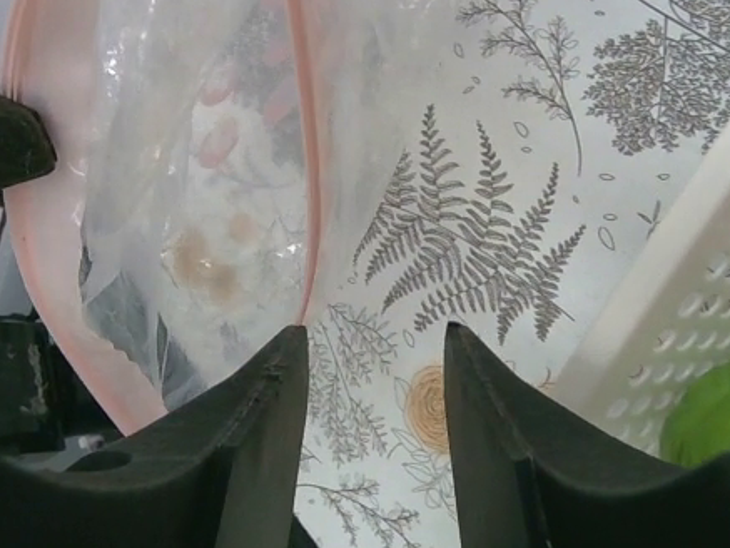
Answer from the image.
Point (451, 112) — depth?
29.6 cm.
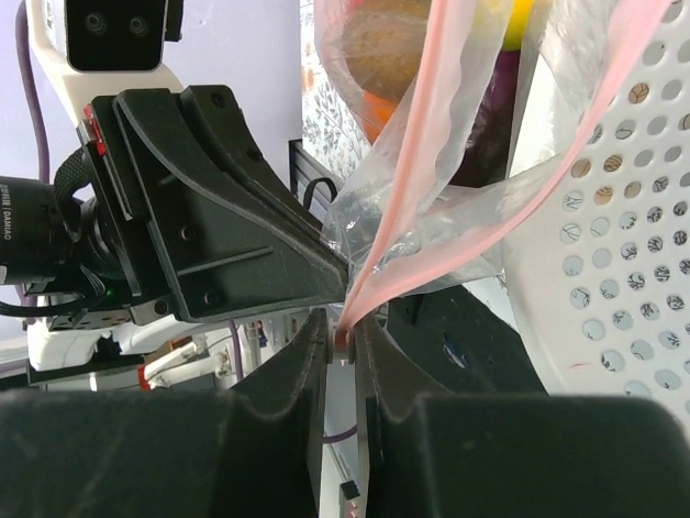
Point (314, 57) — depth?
56.1 cm.
